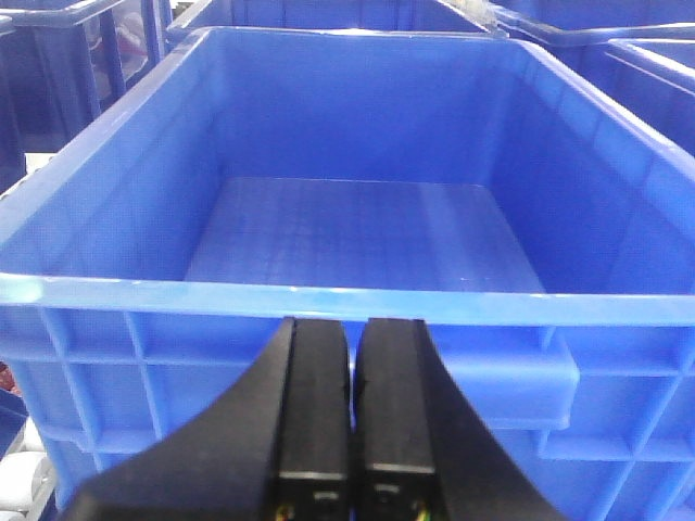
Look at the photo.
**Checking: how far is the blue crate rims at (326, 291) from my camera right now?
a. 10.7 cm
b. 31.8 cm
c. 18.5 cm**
c. 18.5 cm

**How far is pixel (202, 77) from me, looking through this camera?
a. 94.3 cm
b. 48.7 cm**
b. 48.7 cm

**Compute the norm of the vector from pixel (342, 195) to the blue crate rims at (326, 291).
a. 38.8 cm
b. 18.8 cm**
a. 38.8 cm

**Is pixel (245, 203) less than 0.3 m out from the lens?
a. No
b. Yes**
a. No

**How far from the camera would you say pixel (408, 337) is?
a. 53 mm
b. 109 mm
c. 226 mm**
b. 109 mm

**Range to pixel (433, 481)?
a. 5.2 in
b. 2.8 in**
b. 2.8 in

